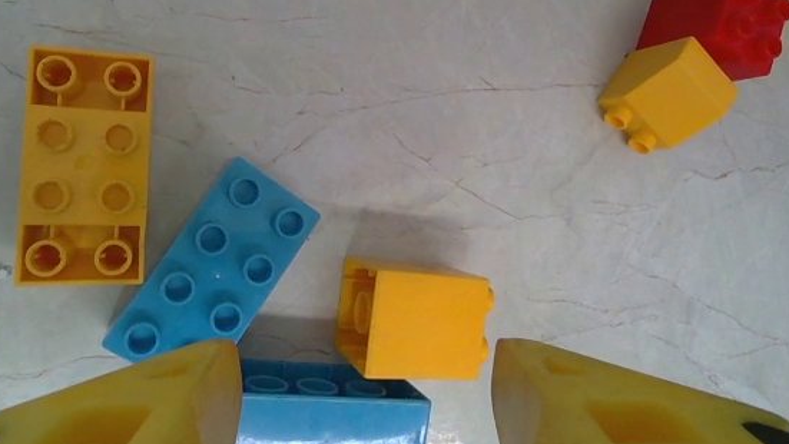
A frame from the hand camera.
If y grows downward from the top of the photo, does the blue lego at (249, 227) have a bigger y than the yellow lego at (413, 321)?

No

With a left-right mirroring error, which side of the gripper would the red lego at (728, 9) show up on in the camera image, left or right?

Left

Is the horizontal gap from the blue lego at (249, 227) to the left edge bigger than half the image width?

No

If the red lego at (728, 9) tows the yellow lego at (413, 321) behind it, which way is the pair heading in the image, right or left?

Right

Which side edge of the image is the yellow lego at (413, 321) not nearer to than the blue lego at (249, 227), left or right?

Left

